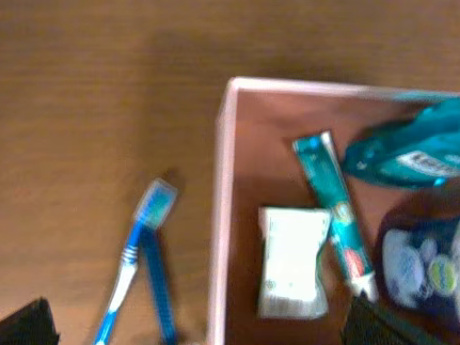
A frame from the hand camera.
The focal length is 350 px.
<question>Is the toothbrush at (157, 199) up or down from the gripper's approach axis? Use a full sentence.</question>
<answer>For pointing at the toothbrush at (157, 199), the required vertical shift in the tool frame is down.</answer>
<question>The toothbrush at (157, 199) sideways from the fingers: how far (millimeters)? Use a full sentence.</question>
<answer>To be in line with the toothbrush at (157, 199), the fingertips should slide 38 mm to the left.</answer>
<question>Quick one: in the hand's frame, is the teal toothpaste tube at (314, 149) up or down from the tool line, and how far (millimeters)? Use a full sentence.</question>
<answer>In the gripper's own frame, the vertical correction needed to align with the teal toothpaste tube at (314, 149) is 23 mm down.</answer>
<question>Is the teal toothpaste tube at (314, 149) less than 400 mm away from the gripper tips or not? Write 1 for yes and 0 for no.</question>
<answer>1</answer>
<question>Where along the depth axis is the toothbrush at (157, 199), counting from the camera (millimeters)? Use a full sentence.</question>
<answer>The distance from the camera to the toothbrush at (157, 199) is 297 mm.</answer>
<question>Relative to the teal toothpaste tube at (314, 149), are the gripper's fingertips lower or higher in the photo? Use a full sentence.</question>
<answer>The gripper's fingertips are lower in the photo.</answer>
